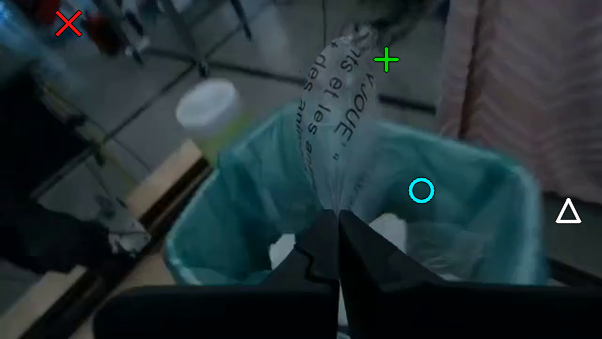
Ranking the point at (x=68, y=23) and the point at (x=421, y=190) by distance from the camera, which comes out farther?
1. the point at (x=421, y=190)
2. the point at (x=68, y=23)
2
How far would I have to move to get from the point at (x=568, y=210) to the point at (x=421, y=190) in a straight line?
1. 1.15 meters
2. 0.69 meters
1
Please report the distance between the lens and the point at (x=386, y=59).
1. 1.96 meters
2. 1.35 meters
1
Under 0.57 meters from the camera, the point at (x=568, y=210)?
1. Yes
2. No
2
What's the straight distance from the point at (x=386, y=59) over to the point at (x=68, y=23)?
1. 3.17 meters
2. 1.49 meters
1
